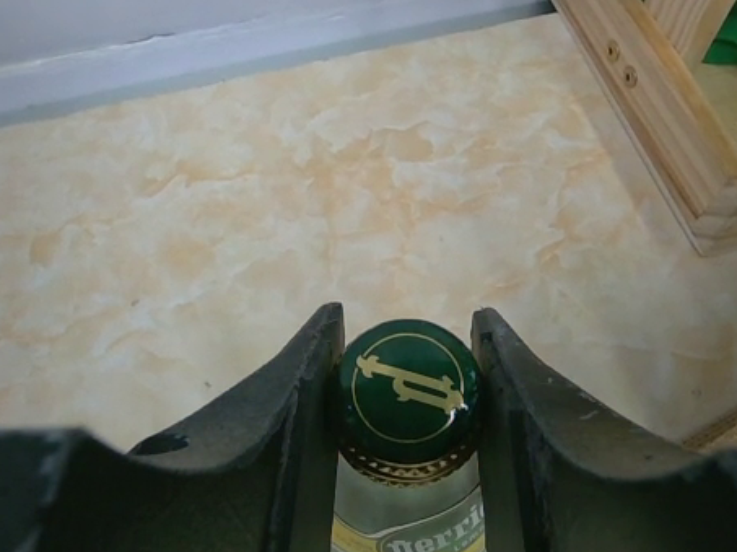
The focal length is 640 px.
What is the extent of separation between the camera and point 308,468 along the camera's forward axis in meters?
0.042

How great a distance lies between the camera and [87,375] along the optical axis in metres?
0.304

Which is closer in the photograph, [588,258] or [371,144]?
[588,258]

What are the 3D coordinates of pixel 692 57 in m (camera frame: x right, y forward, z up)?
(0.176, 0.328, 0.119)

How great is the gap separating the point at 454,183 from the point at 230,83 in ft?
0.499

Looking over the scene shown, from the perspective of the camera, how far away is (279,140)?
36.7cm

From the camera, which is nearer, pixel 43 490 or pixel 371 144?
pixel 43 490

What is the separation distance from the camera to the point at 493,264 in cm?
32.8

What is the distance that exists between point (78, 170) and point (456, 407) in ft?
1.081

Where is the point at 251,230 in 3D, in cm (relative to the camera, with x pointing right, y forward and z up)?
(-6.2, 34.0, 2.4)

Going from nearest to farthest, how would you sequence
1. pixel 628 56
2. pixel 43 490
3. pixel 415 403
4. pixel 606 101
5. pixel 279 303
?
pixel 43 490 → pixel 415 403 → pixel 279 303 → pixel 628 56 → pixel 606 101

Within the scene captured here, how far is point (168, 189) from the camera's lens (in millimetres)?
352

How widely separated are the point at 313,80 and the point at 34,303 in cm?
19.8

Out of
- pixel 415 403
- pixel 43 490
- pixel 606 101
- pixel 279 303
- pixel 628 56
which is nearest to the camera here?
pixel 43 490

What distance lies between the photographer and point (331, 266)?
1.079 feet

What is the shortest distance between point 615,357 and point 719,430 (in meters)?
0.056

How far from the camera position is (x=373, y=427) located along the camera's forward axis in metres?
0.082

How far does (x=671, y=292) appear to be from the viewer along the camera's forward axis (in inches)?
12.58

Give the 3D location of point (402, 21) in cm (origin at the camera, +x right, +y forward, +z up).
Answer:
(2.3, 42.2, 17.3)

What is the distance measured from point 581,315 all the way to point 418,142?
0.134 m

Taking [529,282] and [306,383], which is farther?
[529,282]

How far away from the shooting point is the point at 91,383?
30.2 centimetres

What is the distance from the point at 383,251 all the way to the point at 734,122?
229 millimetres
